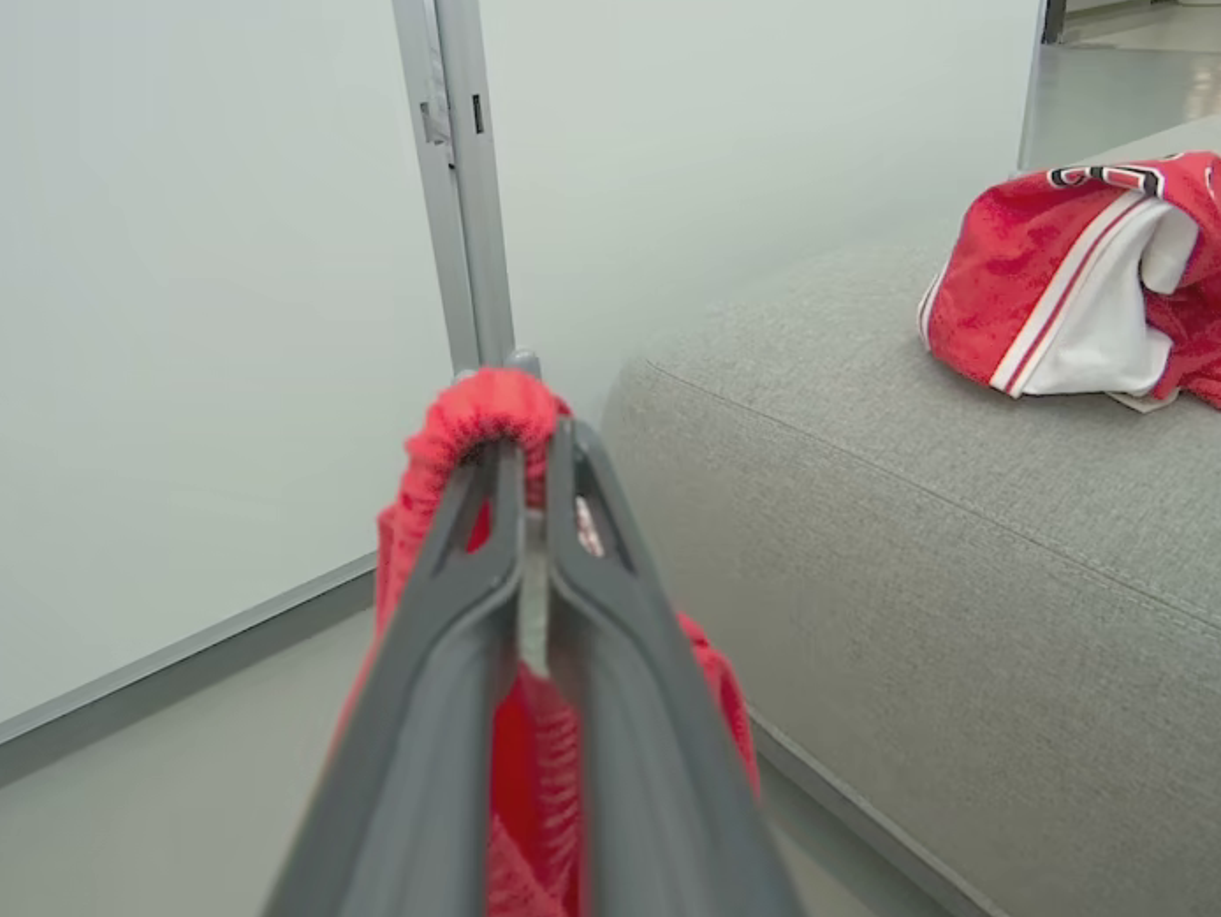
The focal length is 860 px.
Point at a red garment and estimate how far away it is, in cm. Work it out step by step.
Pixel: (1119, 289)
Endpoints: (1124, 394), (1138, 162)
Span in the image = sqrt((1138 - 1124)^2 + (394 - 162)^2) = 232 px
True span: about 11.5 cm
Depth = focal length * true span / span in the image = 860 * 11.5 / 232 = 42.6 cm
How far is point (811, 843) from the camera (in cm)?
62.3
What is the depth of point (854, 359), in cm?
55.0
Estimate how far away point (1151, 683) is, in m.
0.37
